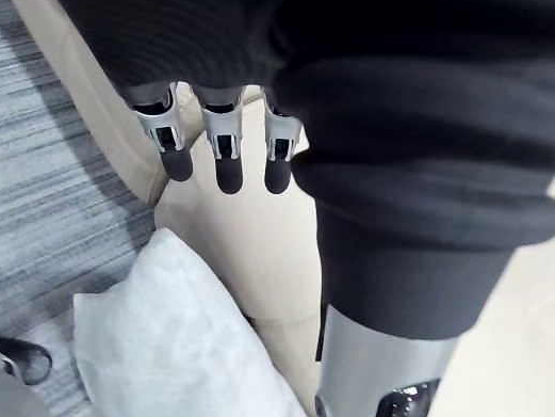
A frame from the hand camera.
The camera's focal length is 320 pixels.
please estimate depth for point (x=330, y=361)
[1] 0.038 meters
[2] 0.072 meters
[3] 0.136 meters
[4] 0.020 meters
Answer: [2] 0.072 meters
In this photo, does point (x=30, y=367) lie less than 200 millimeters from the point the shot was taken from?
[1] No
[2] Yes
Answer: [1] No
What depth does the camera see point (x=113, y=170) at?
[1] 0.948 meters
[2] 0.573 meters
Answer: [2] 0.573 meters
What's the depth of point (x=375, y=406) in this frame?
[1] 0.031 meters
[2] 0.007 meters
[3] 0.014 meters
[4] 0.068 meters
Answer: [4] 0.068 meters
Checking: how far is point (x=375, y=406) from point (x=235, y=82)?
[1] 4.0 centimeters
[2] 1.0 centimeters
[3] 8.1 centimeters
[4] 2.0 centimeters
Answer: [3] 8.1 centimeters
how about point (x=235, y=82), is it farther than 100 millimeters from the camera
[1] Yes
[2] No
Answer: [2] No
